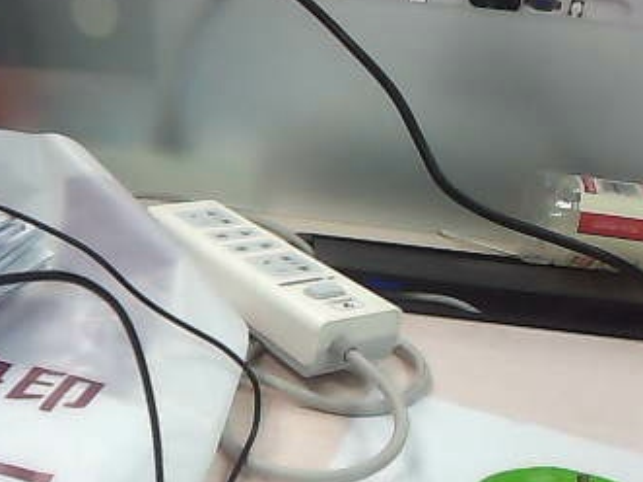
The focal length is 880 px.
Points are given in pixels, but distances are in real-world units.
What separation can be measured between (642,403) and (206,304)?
0.803 ft

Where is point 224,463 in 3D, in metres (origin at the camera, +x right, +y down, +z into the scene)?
(-0.043, 0.099, 0.383)

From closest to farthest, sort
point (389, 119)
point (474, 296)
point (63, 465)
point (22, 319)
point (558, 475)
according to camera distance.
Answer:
point (558, 475) → point (63, 465) → point (22, 319) → point (474, 296) → point (389, 119)

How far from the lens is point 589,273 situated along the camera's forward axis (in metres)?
0.625

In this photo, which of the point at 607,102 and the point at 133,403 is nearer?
the point at 133,403

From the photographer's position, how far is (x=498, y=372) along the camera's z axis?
0.498 m

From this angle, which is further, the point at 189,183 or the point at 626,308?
the point at 189,183

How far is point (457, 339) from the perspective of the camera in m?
0.531

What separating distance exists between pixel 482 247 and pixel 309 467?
32.1 centimetres

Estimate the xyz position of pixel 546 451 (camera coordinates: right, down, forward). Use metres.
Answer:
(0.110, 0.103, 0.429)

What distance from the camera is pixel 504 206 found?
0.689 meters

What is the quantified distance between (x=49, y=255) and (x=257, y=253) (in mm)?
124

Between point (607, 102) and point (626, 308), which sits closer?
point (626, 308)

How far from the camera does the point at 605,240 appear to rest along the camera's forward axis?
0.618 meters

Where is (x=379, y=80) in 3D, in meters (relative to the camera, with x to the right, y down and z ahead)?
(0.038, -0.104, 0.595)

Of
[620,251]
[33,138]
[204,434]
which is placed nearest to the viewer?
[204,434]

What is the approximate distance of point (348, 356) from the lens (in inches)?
17.22

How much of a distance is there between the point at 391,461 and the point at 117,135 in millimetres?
389

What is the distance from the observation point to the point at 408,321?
0.542 meters

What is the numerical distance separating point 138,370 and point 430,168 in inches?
12.24

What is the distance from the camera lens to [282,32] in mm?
639

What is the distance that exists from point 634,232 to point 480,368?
18.4 cm

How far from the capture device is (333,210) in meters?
0.694
